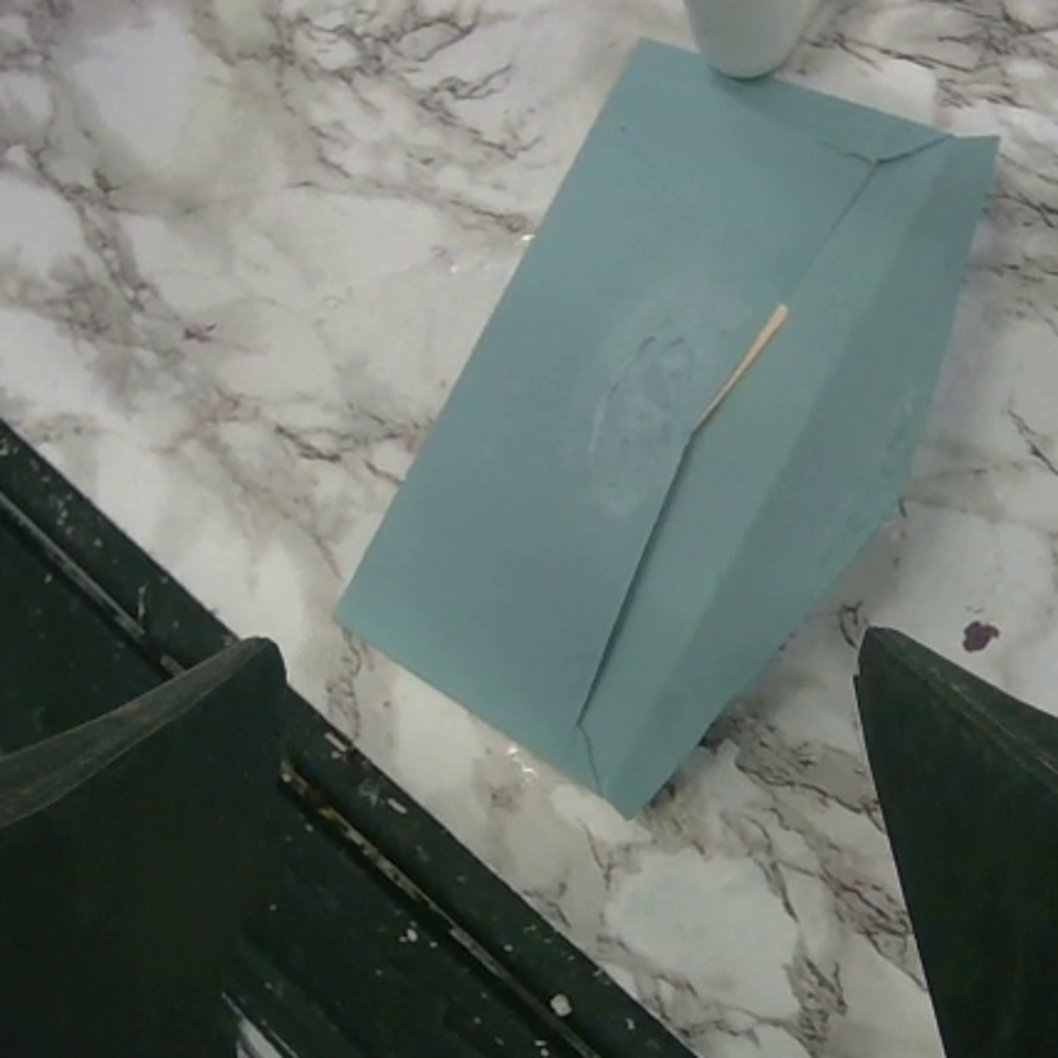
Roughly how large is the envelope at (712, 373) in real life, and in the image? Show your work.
Real size: about 21.8 cm
Opposite edges: (517, 739), (855, 107)
Apparent size = sqrt((855 - 517)^2 + (739 - 107)^2) = 717 px
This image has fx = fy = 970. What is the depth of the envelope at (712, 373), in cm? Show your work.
Distance = focal length * real size / apparent size = 970 * 21.8 / 717 = 29.5 cm
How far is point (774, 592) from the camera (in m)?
0.271
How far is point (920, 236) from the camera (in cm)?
28.2
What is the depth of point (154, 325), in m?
0.369
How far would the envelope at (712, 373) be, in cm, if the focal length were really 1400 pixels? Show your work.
Distance = focal length * real size / apparent size = 1400 * 21.8 / 717 = 42.6 cm
